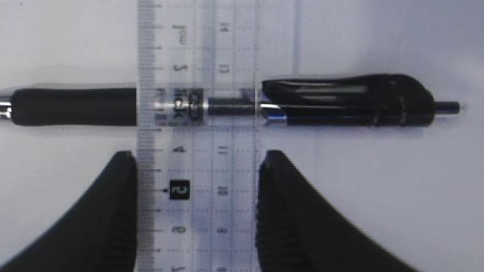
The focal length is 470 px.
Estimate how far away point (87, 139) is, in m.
0.15
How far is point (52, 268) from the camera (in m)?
0.07
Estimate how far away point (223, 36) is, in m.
0.12
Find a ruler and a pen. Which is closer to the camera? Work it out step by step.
Ruler: at (199, 9), depth: about 11.5 cm
Pen: at (377, 99), depth: about 14.0 cm
Depths: 11.5 < 14.0
Answer: ruler
